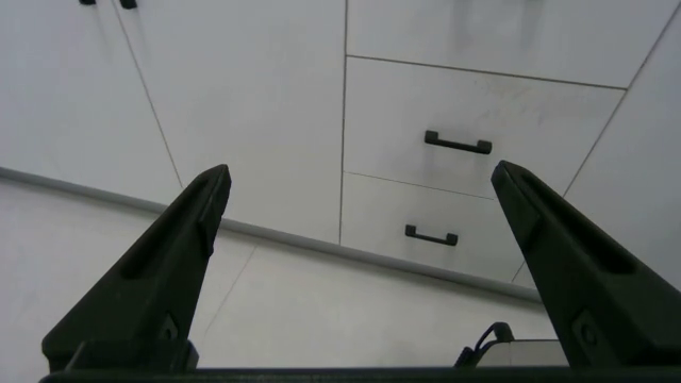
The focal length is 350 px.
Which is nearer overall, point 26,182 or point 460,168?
point 460,168

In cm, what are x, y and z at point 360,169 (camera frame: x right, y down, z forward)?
(3.7, -5.2, 64.5)

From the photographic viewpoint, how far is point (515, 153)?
543 mm

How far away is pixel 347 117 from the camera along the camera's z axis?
23.02 inches

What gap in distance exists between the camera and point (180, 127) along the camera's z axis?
27.83 inches

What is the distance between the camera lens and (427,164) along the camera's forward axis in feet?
1.964

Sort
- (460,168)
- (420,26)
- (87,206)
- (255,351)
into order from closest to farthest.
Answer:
(420,26)
(460,168)
(255,351)
(87,206)

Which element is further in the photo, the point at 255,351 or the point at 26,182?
the point at 26,182

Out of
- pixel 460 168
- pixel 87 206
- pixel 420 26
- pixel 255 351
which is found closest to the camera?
pixel 420 26

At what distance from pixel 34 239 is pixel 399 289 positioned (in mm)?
976

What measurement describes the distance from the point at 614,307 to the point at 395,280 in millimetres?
792

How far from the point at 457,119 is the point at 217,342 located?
2.109 feet

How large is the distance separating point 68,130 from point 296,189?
1.903 ft

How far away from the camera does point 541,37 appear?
437mm

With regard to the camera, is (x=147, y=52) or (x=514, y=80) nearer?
(x=514, y=80)

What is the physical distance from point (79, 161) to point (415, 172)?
84.5 cm

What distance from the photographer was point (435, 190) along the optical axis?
0.630 meters

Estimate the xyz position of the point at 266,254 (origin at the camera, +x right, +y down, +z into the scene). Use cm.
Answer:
(-18.8, 14.5, 89.1)

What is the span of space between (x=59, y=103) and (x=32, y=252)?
16.44 inches

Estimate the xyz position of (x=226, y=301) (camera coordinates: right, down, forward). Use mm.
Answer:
(-263, 239, 801)

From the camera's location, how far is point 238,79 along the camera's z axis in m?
0.596

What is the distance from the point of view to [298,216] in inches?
30.38

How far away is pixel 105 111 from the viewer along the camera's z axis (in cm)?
74.1
